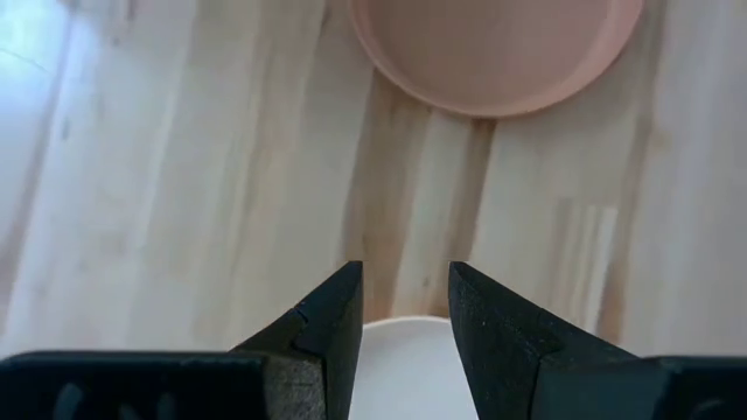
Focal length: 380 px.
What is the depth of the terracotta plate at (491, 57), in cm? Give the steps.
True span: about 15.9 cm
Opposite edges: (372, 58), (614, 58)
Apparent span = 614 - 372 = 242 px
Distance from the camera = focal length * true span / apparent span = 380 * 15.9 / 242 = 25.0 cm
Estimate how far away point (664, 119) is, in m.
0.246
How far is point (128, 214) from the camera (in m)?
0.265
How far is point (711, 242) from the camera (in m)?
0.241
